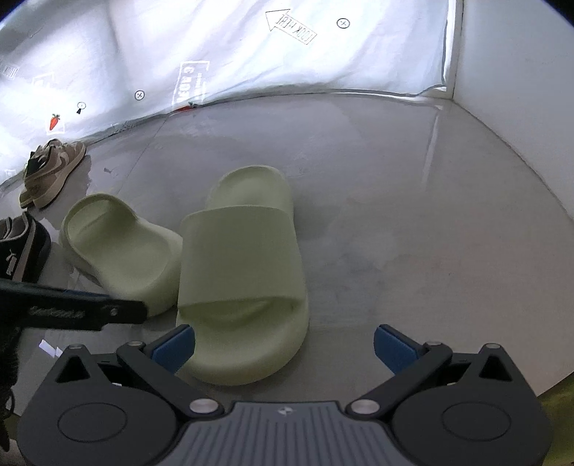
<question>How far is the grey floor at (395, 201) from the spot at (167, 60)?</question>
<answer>61.9 centimeters</answer>
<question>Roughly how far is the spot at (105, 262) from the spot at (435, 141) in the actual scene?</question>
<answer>55.4 centimeters</answer>
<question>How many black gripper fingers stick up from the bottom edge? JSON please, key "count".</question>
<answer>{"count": 2}</answer>
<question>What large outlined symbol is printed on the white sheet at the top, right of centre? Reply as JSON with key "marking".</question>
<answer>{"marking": "arrow"}</answer>
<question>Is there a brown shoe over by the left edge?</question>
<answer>Yes, toward the upper left.</answer>
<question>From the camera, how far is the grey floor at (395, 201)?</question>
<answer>32.2 centimeters</answer>
